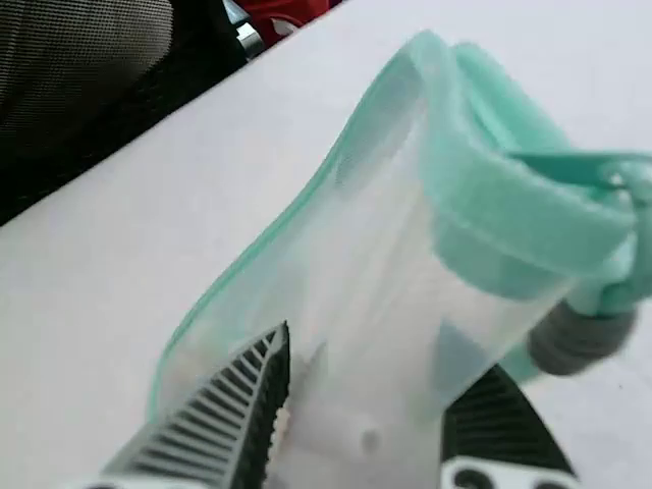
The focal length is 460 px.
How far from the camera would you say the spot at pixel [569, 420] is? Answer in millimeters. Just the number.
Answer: 187
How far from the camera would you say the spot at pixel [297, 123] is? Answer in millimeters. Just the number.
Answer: 296
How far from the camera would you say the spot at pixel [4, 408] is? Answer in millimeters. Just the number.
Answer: 245
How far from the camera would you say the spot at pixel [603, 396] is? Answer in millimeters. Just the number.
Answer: 191
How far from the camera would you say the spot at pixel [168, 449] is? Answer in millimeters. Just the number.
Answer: 70
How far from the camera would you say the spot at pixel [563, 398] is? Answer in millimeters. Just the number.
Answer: 191
